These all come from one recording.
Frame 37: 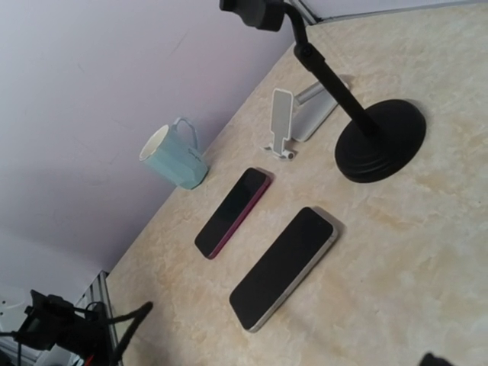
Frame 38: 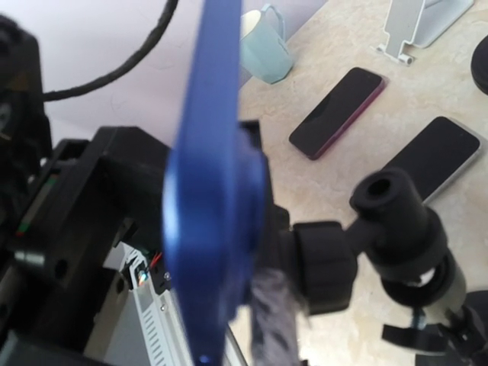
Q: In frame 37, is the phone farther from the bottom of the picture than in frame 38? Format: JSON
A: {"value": "no"}
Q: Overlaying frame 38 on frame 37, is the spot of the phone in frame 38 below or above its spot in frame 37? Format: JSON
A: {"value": "above"}
